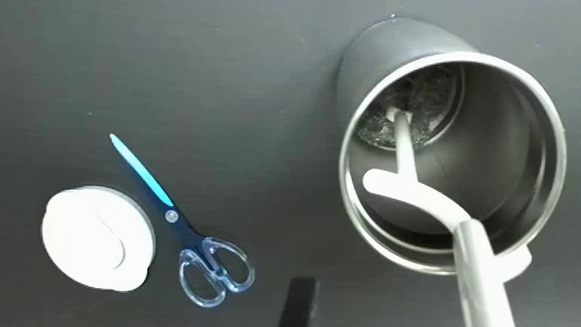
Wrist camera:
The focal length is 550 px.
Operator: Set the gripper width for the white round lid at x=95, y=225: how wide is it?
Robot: 8.8 centimetres
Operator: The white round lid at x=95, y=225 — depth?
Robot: 43.9 centimetres
